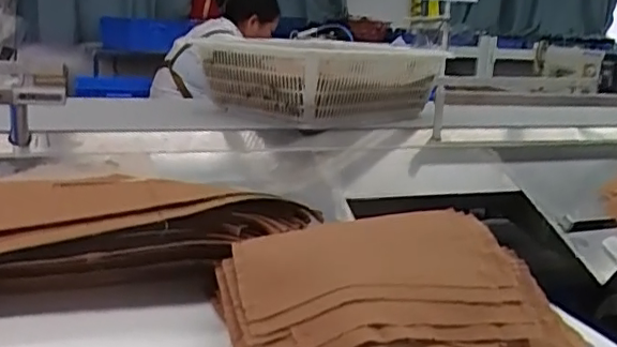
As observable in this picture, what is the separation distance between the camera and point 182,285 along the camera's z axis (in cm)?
62.4

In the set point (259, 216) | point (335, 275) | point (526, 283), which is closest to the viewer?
point (335, 275)

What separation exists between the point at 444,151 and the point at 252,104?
14.28 inches

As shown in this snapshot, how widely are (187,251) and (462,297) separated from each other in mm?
238

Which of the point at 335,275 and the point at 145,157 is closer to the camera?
the point at 335,275

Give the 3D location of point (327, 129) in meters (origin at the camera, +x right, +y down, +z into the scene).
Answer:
(0.033, -0.078, 1.091)

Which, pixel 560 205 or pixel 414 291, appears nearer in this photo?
pixel 414 291

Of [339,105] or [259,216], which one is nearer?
[259,216]

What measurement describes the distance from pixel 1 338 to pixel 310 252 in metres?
0.257

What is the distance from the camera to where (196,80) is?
2.184 meters

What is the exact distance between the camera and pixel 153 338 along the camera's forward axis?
510 millimetres

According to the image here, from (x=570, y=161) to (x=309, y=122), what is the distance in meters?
0.513

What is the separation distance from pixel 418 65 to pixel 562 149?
32.3 cm

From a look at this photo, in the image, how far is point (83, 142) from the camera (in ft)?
3.074

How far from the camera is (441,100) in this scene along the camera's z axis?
1.143m

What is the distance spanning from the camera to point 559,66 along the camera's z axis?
2.524 meters

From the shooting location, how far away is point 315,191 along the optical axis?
105.5 cm

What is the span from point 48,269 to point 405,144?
0.747 meters

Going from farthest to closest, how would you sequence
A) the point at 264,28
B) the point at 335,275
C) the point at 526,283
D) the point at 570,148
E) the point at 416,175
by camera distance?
the point at 264,28
the point at 570,148
the point at 416,175
the point at 526,283
the point at 335,275

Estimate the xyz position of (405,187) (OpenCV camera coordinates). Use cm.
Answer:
(16.8, 2.5, 107.9)

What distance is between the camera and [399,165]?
107.8 centimetres

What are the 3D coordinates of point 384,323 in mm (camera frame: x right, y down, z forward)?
(55, 109, 453)

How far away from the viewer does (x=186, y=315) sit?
0.553 metres
